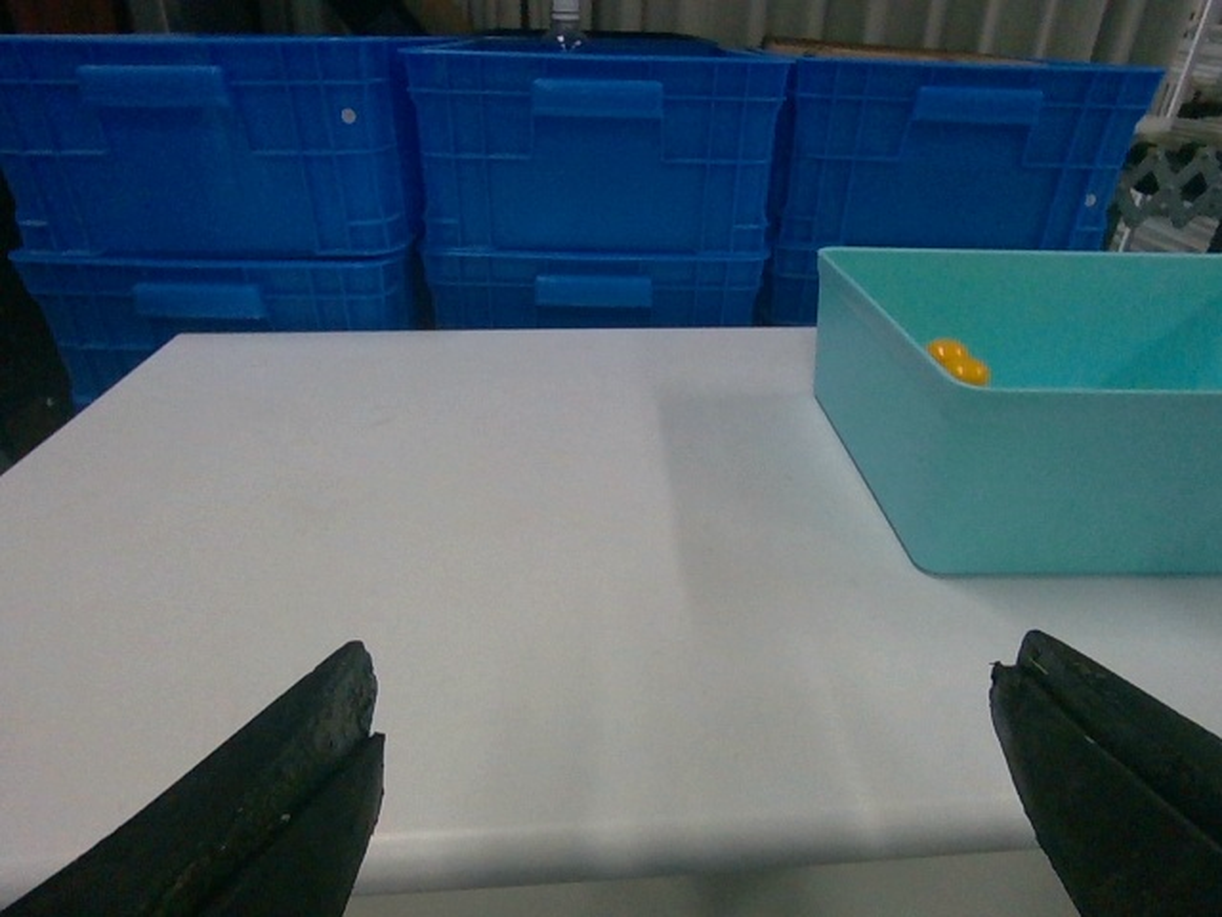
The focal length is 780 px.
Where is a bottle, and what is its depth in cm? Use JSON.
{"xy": [566, 33], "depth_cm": 85.3}
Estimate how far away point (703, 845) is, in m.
0.249
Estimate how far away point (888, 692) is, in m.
0.302
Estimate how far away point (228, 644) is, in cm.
32.2
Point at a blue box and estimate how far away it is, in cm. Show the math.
Position in the image: (621, 144)
Opposite edges: (421, 146), (772, 146)
Size in pixels = 772 − 421 = 351 px
Actual size ≈ 28.6 cm
Depth = focal length × actual size / size in pixels = 780 × 28.6 / 351 = 63.6 cm
